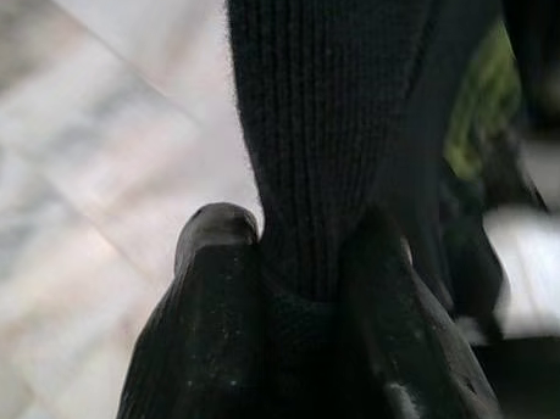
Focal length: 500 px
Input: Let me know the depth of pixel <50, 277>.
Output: 83.8 centimeters
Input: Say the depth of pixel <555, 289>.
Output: 72.9 centimeters
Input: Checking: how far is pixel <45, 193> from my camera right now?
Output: 88.8 centimeters
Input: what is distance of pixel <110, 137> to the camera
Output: 90.4 centimeters
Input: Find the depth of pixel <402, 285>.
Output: 6.2 centimeters
